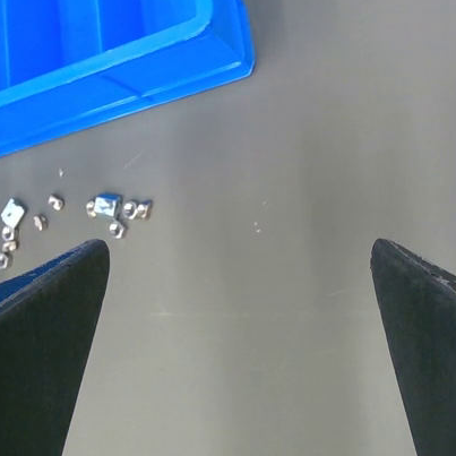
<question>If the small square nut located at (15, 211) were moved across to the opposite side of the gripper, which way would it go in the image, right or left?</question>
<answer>right</answer>
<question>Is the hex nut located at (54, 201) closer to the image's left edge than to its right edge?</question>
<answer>yes</answer>
